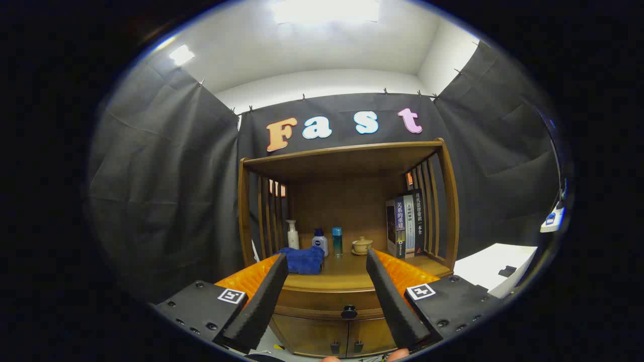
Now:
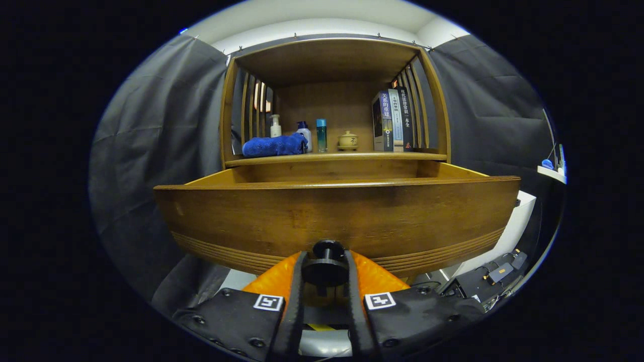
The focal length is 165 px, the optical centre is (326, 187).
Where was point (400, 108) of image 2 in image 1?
[414, 216]
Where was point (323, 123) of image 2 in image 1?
[338, 232]
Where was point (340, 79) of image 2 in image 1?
[354, 176]
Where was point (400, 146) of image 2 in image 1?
[412, 252]
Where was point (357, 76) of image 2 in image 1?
[371, 173]
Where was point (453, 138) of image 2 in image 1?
[463, 206]
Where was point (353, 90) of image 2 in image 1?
[367, 188]
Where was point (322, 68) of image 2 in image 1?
[336, 171]
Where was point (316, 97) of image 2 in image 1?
[331, 197]
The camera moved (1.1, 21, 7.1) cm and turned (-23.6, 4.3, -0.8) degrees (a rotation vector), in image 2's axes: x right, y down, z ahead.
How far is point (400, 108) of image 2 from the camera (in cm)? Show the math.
Match in image 1: (414, 216)
Lens distortion: too large to triangulate
Depth by eye ≈ 45.6 cm
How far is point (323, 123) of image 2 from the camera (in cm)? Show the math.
Match in image 1: (338, 232)
Lens distortion: too large to triangulate
Depth by eye ≈ 58.9 cm
